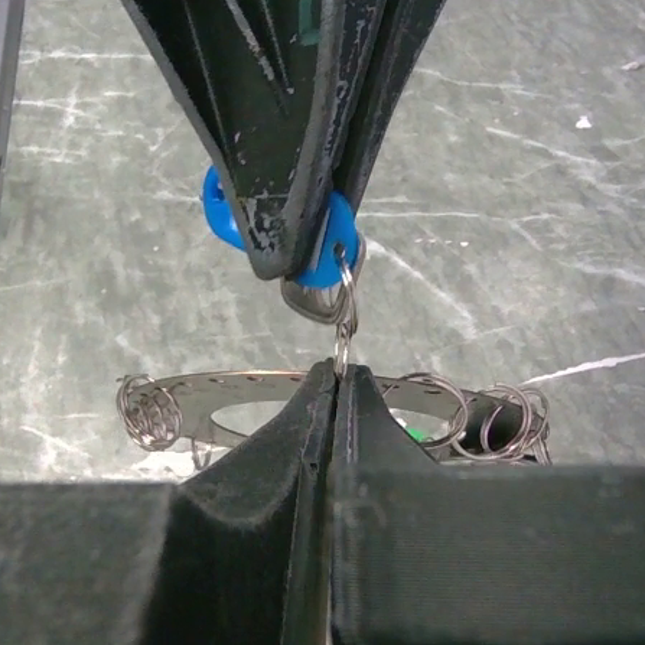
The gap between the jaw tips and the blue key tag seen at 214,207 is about 5 cm.
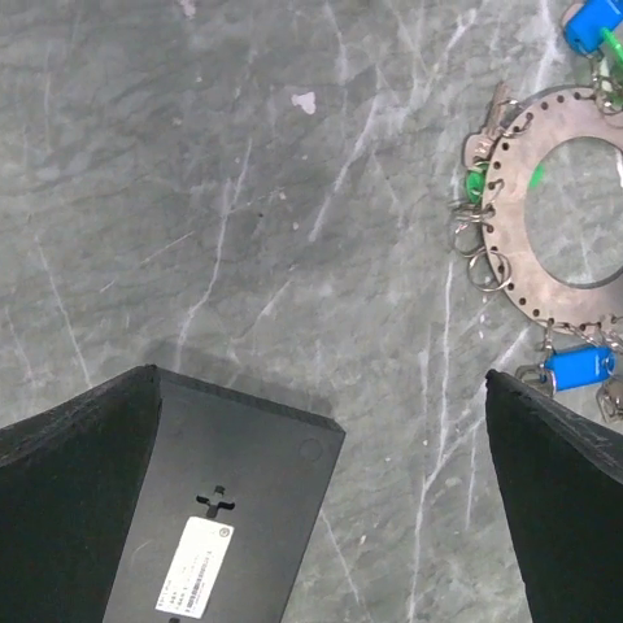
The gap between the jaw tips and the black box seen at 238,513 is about 14 cm.
